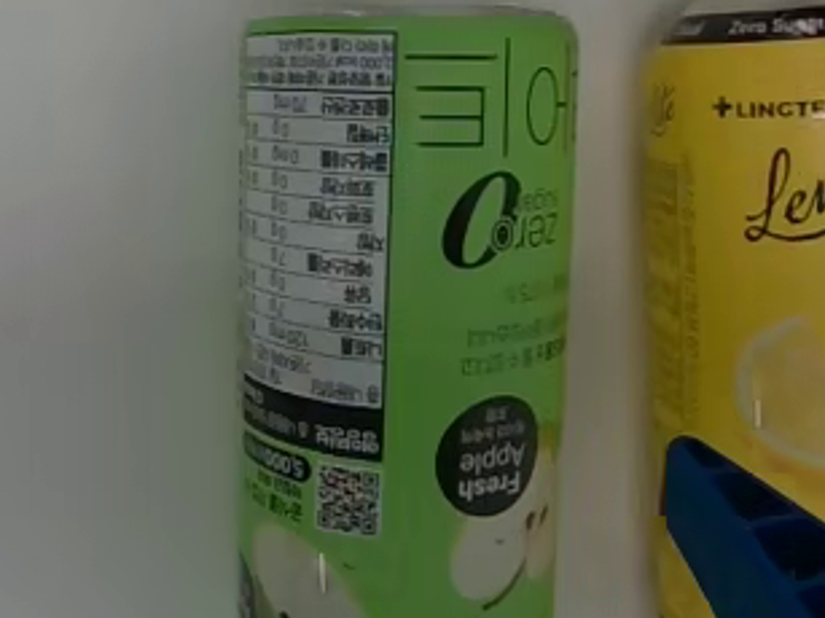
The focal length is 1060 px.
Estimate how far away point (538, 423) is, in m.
0.19
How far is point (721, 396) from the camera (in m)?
0.22
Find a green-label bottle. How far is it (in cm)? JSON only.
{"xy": [412, 495], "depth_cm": 18.0}
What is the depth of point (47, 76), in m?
0.22
